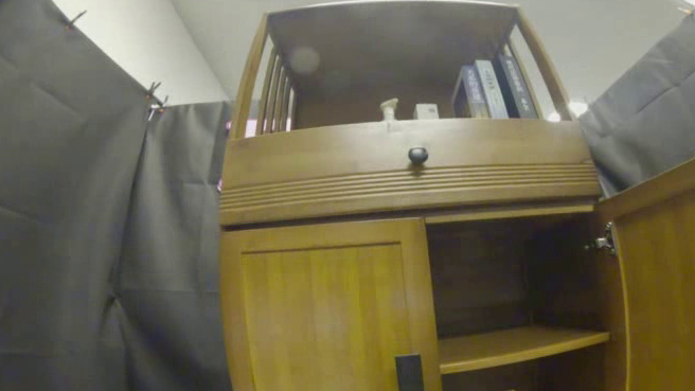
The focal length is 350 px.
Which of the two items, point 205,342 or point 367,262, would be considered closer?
point 367,262

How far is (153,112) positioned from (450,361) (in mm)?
1549

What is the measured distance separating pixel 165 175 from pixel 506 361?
127.5 cm

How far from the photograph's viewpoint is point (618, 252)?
370 millimetres

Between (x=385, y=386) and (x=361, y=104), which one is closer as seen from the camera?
(x=385, y=386)

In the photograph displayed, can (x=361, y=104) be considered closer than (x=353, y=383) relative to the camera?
No

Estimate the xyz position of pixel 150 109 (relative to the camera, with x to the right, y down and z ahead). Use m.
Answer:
(-0.899, -0.460, 1.310)

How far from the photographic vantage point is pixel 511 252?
29.29 inches

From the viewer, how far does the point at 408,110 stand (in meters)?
0.994

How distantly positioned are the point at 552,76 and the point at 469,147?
297 mm

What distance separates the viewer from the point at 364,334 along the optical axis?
16.54 inches

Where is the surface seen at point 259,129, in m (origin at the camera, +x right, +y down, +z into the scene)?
(-0.195, -0.164, 0.713)

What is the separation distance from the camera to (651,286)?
295 mm

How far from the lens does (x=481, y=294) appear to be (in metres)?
0.719

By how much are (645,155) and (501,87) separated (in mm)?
694

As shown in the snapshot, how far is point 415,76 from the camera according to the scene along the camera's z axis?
3.180ft

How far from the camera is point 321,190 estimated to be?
1.621ft

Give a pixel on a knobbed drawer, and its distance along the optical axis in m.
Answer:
(410,167), 0.494 m
